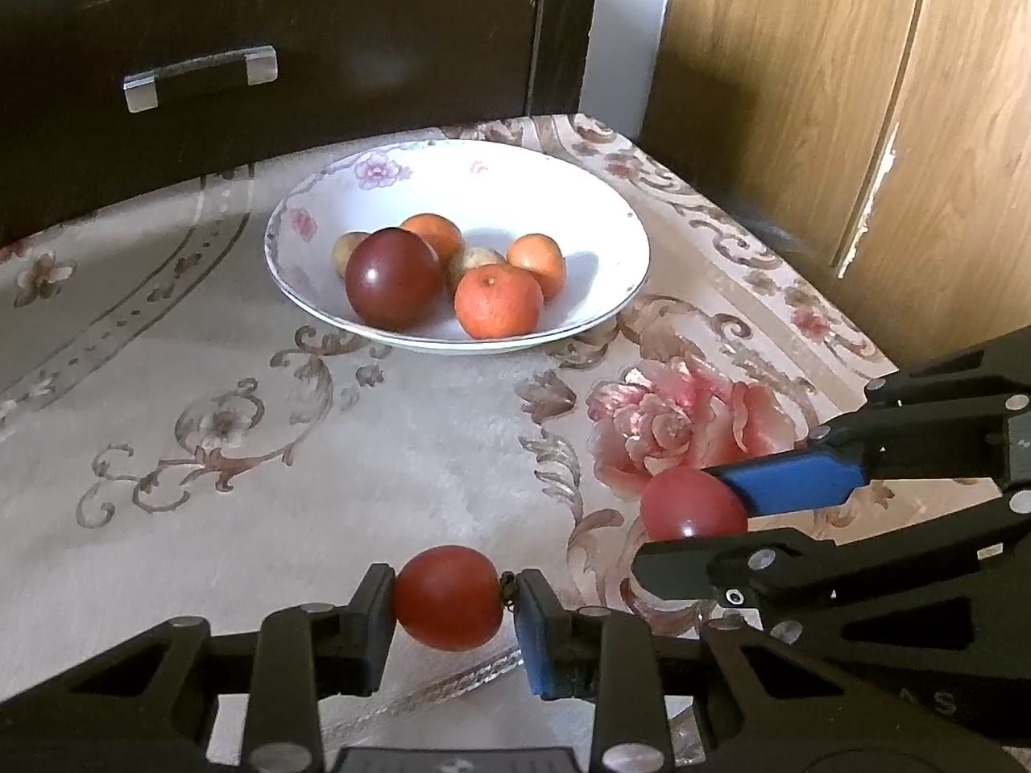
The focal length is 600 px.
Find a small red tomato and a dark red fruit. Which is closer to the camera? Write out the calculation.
Small red tomato: at (448, 604), depth ≈ 13.4 cm
Dark red fruit: at (394, 273), depth ≈ 21.8 cm
Compare the depths: 13.4 < 21.8
Answer: small red tomato
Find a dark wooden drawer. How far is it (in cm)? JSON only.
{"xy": [399, 18], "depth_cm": 28.7}
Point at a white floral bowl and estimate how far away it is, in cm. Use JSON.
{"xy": [501, 192], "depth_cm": 30.3}
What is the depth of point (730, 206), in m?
0.745
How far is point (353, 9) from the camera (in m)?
0.273
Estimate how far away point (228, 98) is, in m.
0.281
